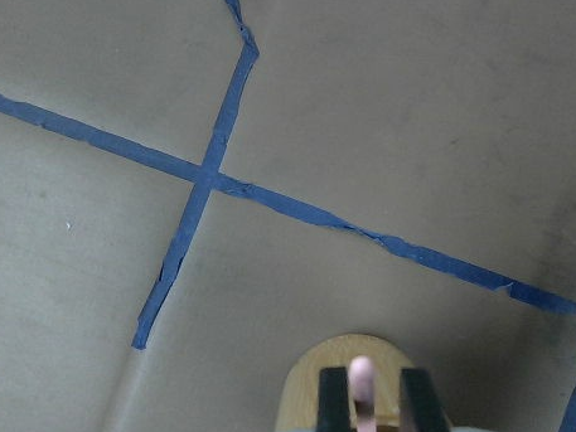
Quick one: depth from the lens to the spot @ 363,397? 6.9 inches
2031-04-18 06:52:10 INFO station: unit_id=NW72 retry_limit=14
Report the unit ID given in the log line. NW72
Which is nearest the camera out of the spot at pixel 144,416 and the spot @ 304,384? The spot @ 304,384
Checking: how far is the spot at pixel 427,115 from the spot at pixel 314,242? 3.8 inches
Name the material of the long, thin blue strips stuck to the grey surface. Blue tape
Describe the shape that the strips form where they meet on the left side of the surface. A cross
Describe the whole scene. A plain grey surface is seen from above, with wrinkled blue strips crossing it. At the bottom edge, a blurry pink-tipped thing sits between two dark gripper fingers, in front of a tan object with a rounded top.
